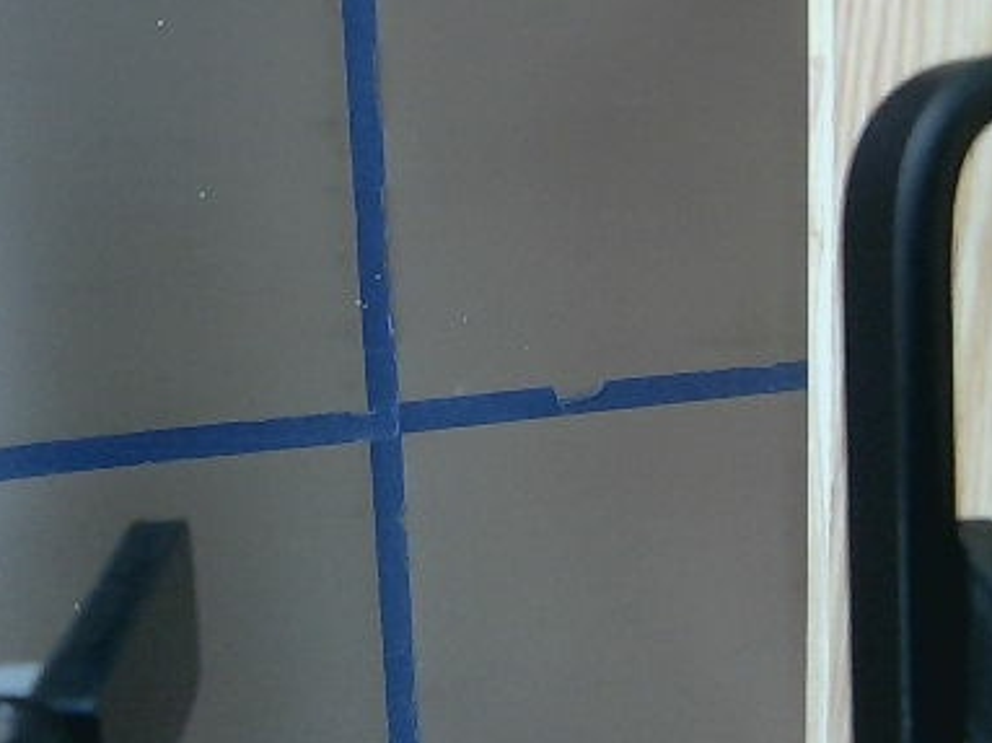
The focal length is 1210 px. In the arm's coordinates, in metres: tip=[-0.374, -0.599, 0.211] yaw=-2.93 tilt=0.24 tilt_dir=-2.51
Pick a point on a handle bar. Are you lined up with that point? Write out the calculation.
Handle bar: at (897, 498)
Where the gripper would land: (370, 319)
Offset right in the picture: about 0.034 m
Offset up in the picture: about 0.013 m, ignoring height (the point only appears below the landing spot because of the viewpoint)
Picture right, in the arm's axes = (cos(yaw), sin(yaw)) = (cos(-2.93), sin(-2.93)) = (-0.978, -0.210)
Picture up, in the arm's axes = (-sin(yaw), cos(yaw)) = (0.210, -0.978)
Move = offset right * picture right + offset up * picture up = 0.034 * (-0.978, -0.210) + 0.013 * (0.210, -0.978) = (-0.031, -0.020) m
New position = tip + move = (-0.374, -0.599) + (-0.031, -0.020) = (-0.405, -0.619) m
Length of the move = sqrt((-0.031)^2 + (-0.020)^2) = 0.037 m
Lined up (within 0.02 m)? 0.037 >= 0.02, so no
